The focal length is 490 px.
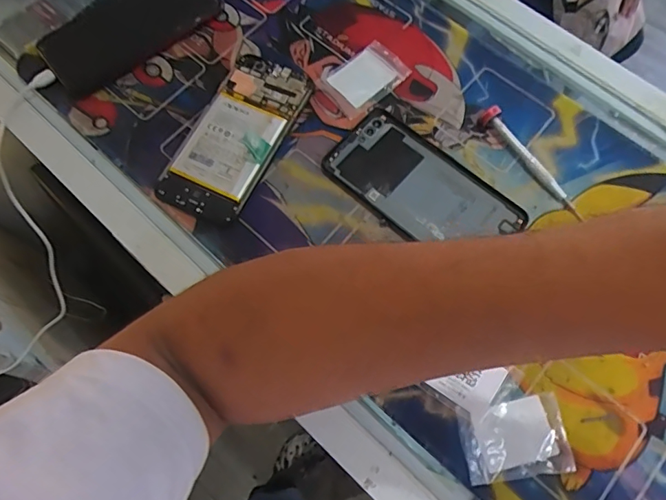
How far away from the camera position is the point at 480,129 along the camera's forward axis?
1.330 ft

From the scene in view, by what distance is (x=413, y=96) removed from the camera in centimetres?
41.5

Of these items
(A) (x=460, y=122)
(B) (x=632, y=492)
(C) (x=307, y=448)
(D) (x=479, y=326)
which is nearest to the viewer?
(D) (x=479, y=326)

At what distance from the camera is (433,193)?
0.386 m

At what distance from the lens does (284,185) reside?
1.277 ft

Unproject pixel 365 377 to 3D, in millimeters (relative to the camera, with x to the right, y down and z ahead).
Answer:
(15, 57, 220)

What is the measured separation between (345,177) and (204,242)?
12.1cm

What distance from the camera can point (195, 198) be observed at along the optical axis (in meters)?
0.376

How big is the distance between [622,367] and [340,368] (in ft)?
0.781

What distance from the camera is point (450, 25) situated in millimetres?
442

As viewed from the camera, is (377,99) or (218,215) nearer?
(218,215)

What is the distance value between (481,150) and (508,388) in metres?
0.188

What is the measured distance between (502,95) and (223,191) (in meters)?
0.247

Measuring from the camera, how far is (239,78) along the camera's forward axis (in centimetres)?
41.4

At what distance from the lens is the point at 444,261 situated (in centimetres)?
18.7

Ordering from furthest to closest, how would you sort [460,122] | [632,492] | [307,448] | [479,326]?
[307,448] → [460,122] → [632,492] → [479,326]

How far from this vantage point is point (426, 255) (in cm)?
19.4

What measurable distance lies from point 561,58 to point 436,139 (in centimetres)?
14.9

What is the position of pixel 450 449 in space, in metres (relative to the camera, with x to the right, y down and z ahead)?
(0.078, 0.132, 0.324)

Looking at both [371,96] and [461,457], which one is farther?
[371,96]

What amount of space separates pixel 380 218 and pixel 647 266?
24.5cm

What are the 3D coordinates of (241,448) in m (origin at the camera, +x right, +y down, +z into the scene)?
(-0.225, 0.490, 1.208)

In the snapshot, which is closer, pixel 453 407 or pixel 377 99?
pixel 453 407
